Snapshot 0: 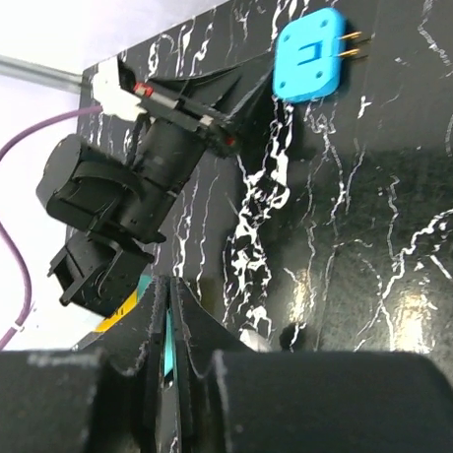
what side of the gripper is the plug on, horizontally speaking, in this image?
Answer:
right
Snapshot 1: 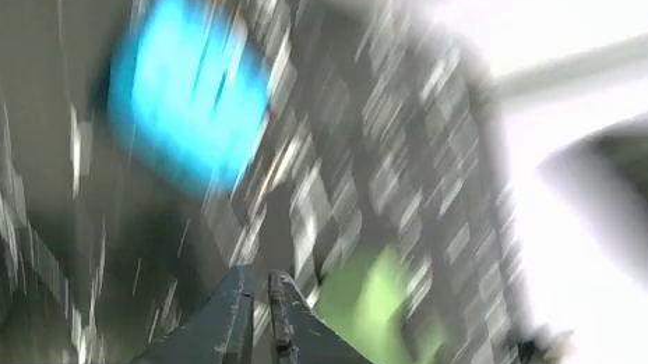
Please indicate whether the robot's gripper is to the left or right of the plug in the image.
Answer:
right
